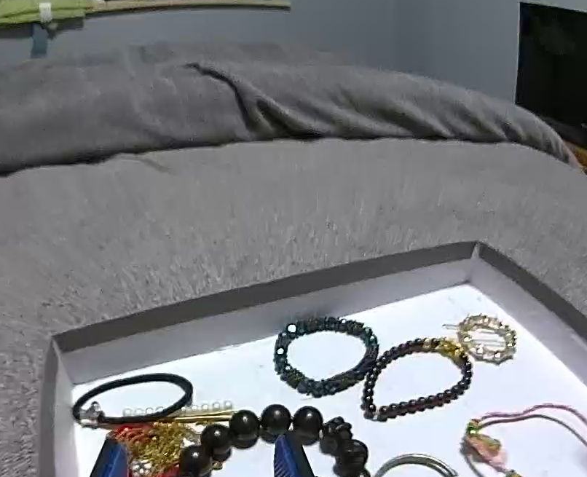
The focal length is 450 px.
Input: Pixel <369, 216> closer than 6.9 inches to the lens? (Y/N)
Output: N
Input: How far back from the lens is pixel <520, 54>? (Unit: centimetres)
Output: 154.8 centimetres
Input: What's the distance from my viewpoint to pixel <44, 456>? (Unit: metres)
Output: 0.137 metres
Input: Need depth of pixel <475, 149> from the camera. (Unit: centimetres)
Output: 75.5 centimetres
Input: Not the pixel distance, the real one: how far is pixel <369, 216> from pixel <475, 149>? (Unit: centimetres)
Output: 43.2 centimetres
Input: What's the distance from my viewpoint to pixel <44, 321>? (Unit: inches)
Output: 10.2 inches
